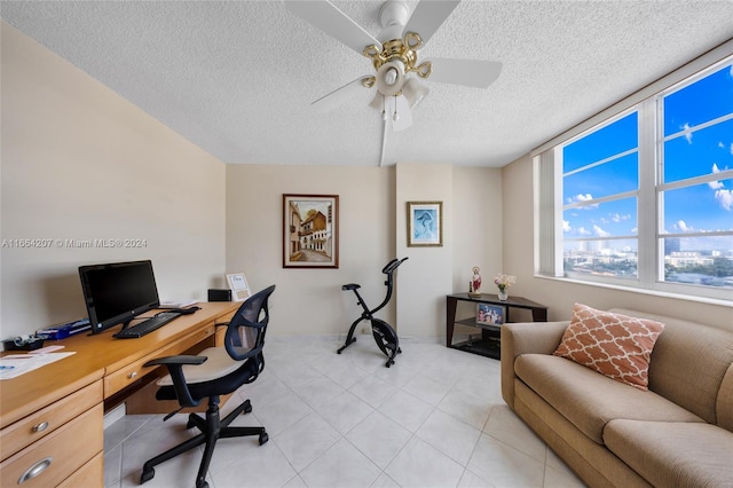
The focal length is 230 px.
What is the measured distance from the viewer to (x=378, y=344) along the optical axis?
2717 mm

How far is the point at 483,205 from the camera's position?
3350 mm

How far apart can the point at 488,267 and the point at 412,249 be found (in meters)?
1.17

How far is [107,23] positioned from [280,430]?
2.60 meters

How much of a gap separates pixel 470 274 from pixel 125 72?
390cm

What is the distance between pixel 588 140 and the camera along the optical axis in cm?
234

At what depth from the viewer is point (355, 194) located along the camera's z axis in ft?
10.7

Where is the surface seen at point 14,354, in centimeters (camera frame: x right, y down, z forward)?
(-170, 53, 112)

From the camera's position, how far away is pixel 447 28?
1.22 meters

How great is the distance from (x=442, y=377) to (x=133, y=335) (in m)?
2.45

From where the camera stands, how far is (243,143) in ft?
8.46

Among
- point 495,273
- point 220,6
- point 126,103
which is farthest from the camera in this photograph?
point 495,273

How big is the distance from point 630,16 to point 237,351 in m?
2.83

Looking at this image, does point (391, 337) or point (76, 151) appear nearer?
point (76, 151)

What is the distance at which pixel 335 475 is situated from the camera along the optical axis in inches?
51.6

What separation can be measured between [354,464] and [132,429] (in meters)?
1.63

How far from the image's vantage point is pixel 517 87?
65.6 inches

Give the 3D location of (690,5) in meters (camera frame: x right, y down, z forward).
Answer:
(1.61, -1.19, 1.15)

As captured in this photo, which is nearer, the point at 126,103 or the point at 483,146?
the point at 126,103

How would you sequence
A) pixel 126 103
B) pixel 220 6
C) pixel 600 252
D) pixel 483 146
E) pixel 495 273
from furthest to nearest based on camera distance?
pixel 495 273, pixel 483 146, pixel 600 252, pixel 126 103, pixel 220 6

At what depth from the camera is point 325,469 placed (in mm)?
1350

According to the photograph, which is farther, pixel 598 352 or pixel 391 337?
pixel 391 337

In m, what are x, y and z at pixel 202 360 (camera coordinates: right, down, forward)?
(-0.85, 0.60, 1.20)
